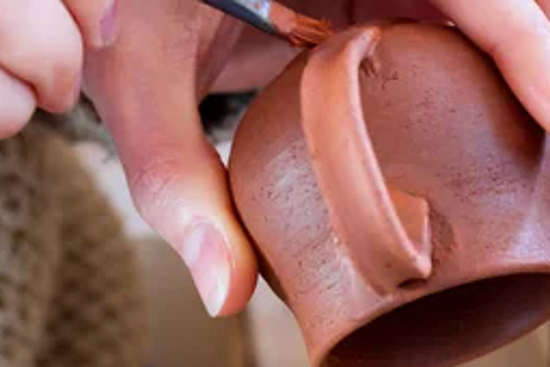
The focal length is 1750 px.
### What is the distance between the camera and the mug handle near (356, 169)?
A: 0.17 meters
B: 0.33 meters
B

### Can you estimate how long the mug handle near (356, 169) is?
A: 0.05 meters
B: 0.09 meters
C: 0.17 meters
A

